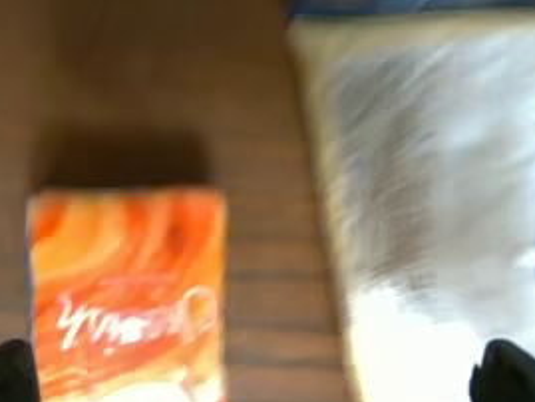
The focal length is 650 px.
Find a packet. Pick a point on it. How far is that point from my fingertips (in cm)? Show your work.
Where the fingertips would meet: at (243, 379), depth ≈ 9.5 cm
Packet: at (124, 245), depth ≈ 16.2 cm
Ahead = object depth - fingertip depth = 16.2 - 9.5 = 6.7 cm
Right of the fingertips ≈ -3.0 cm
Down from the fingertips ≈ -1.0 cm
Total distance = sqrt(ahead^2 + right^2 + down^2) = sqrt(6.7^2 + (-3.0)^2 + (-1.0)^2) = 7.4 cm
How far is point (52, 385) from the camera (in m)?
0.155
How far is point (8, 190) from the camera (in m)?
0.187
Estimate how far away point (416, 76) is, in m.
0.166
